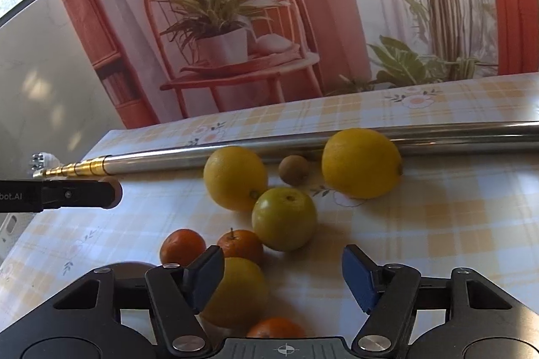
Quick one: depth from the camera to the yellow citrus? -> approximately 178 mm
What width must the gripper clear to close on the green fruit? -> approximately 47 mm
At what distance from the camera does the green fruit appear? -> approximately 214 mm
